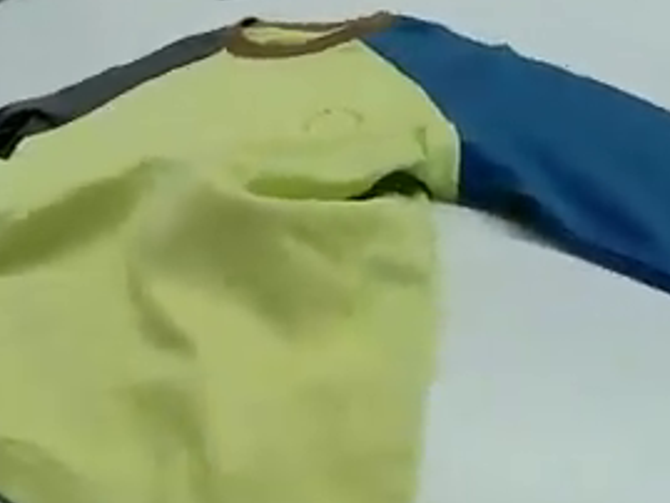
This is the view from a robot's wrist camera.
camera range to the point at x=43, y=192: 26.6 centimeters
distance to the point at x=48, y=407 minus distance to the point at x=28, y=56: -43.4 centimeters
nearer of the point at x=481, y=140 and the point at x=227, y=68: the point at x=481, y=140
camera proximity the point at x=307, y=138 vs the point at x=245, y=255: the point at x=245, y=255
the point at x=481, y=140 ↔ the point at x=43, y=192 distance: 23.5 centimeters
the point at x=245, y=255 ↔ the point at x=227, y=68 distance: 22.0 centimeters
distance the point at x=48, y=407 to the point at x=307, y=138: 18.2 centimeters
